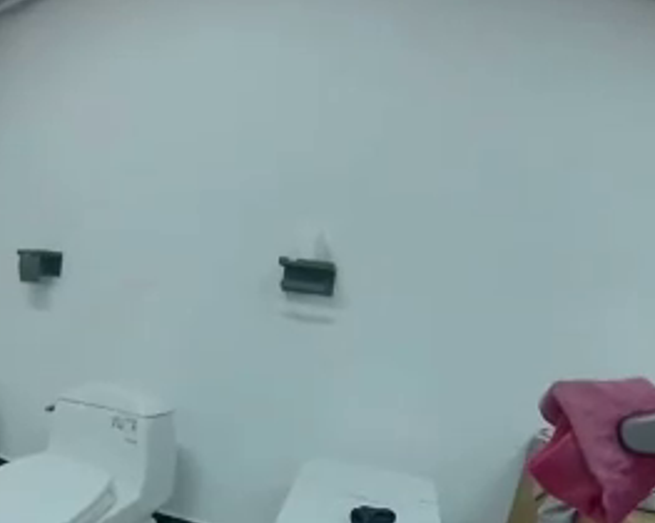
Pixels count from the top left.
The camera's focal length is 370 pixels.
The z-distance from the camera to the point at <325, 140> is 1.27 metres.
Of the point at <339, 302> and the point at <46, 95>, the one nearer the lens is the point at <339, 302>.
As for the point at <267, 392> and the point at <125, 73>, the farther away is the point at <125, 73>.
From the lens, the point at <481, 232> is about 1.16 metres away.
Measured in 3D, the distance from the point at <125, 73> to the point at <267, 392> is 1.40 metres.
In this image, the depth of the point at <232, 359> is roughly 1.22 metres.
